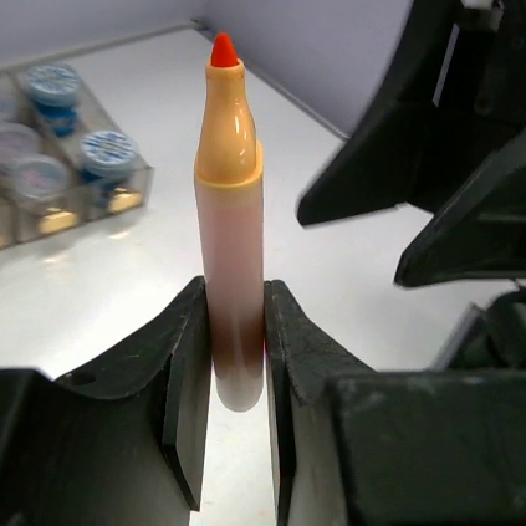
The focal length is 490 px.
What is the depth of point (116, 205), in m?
0.57
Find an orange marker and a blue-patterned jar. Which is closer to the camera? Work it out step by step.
Orange marker: at (228, 164), depth: about 9.5 cm
Blue-patterned jar: at (51, 83), depth: about 60.3 cm
Depths: 9.5 < 60.3
Answer: orange marker
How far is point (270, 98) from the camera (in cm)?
85.9
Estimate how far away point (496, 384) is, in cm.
3.5
